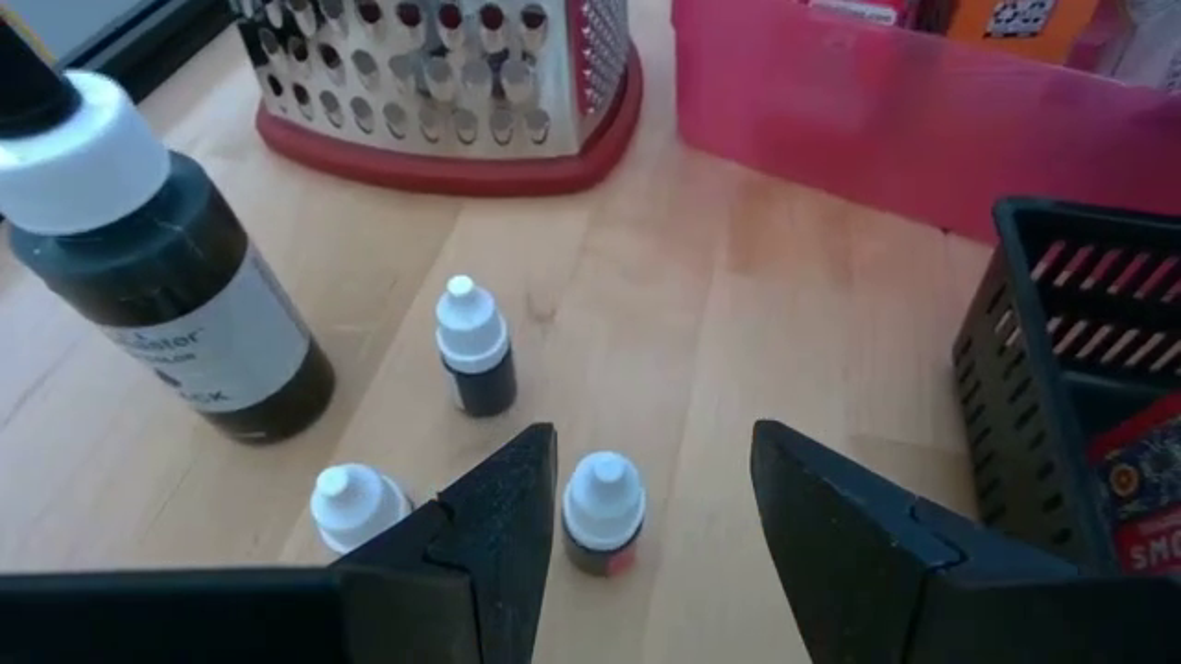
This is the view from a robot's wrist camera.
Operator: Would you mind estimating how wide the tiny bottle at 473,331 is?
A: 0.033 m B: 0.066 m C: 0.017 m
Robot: C
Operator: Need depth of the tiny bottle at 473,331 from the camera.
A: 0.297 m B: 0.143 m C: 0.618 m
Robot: B
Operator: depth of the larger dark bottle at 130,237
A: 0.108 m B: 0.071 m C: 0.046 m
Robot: A
